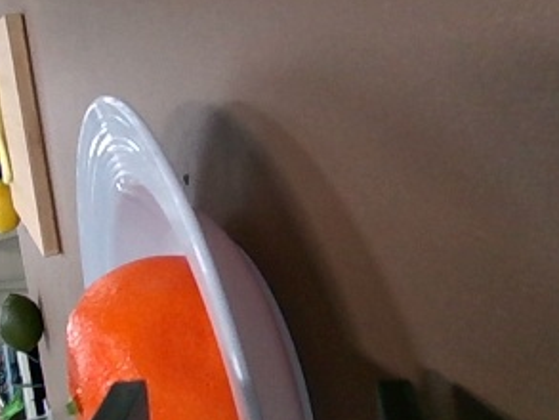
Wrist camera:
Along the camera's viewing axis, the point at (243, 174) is 0.240 m out.
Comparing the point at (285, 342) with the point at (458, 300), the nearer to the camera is the point at (458, 300).
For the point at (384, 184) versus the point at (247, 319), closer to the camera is the point at (384, 184).
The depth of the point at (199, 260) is 0.172 m.
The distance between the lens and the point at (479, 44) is 0.124 m.
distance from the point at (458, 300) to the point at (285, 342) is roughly 0.079 m
